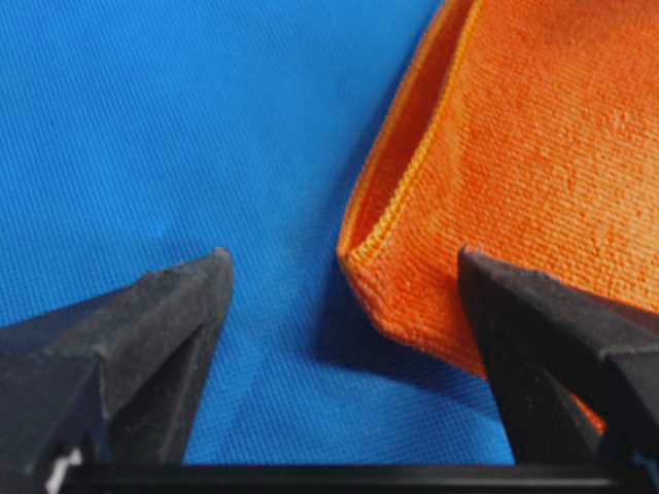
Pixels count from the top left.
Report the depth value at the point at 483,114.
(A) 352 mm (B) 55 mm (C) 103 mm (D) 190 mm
D

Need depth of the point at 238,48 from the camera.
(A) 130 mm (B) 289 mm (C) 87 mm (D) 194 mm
D

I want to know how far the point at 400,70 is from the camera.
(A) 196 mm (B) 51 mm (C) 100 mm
A

